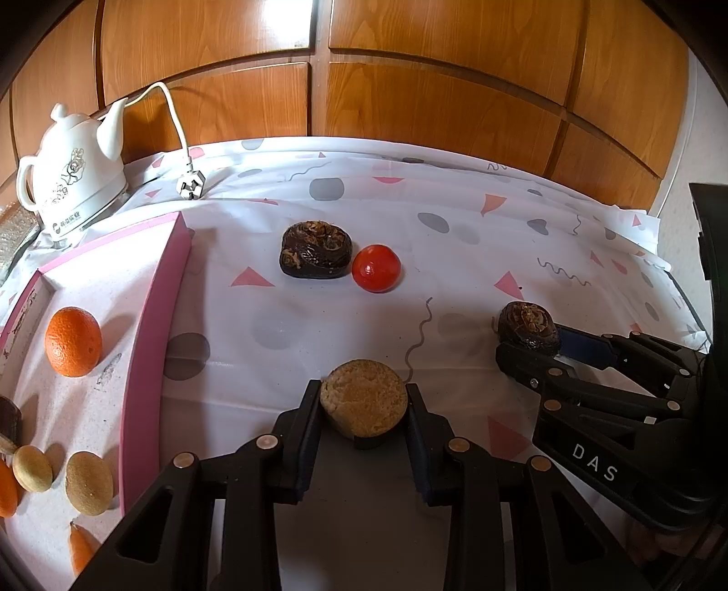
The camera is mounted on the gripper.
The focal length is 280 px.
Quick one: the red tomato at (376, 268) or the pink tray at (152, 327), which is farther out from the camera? the red tomato
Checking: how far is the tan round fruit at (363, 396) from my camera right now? ~9.9cm
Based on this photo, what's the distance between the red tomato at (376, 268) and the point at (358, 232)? ~6.2cm
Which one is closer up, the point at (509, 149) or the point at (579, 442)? the point at (579, 442)
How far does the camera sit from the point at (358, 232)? ~20.6cm
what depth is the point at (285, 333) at ~13.8cm
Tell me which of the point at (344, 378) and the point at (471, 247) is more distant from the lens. the point at (471, 247)
